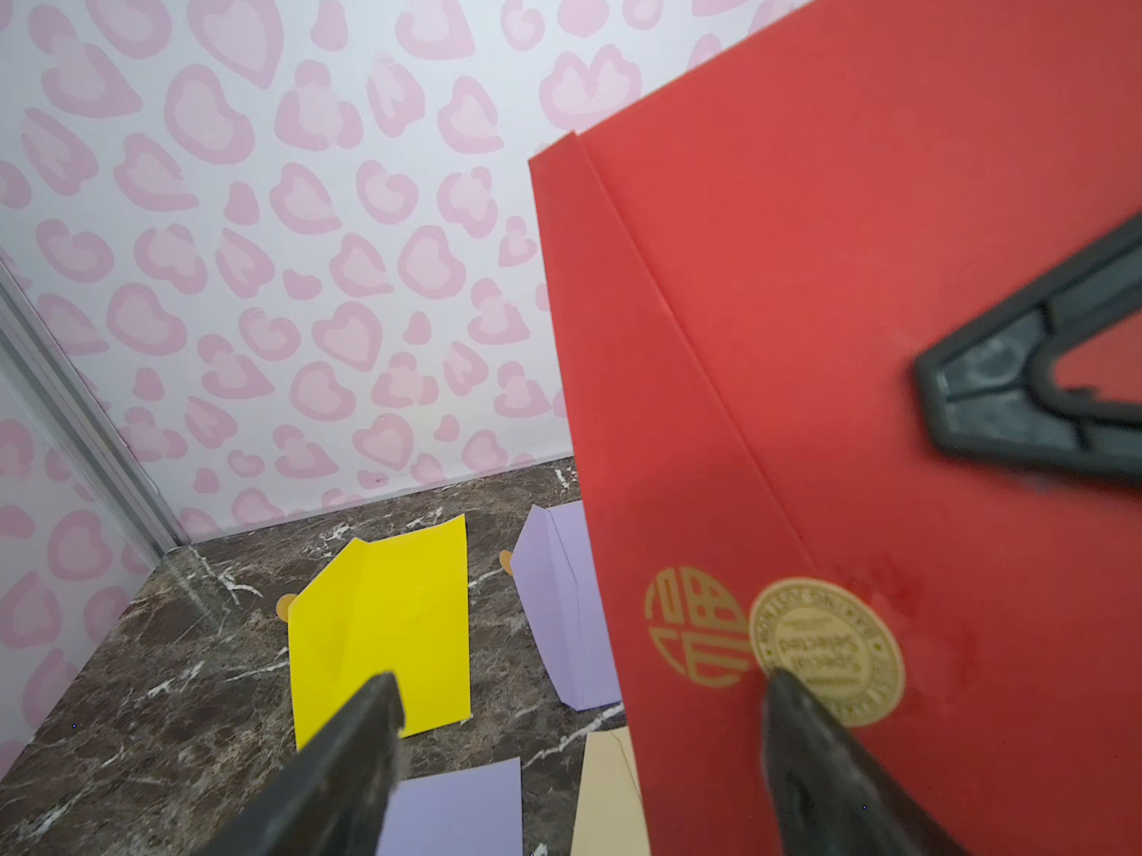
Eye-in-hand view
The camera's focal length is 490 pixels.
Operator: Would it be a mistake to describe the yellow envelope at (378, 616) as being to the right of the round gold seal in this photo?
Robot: yes
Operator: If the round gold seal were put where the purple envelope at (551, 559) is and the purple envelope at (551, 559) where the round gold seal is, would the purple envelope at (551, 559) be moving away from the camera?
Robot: no
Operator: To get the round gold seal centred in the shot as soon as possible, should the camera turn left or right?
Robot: right
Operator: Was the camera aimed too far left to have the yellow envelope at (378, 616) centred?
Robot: no
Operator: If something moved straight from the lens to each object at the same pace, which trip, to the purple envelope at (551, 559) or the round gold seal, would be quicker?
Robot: the round gold seal
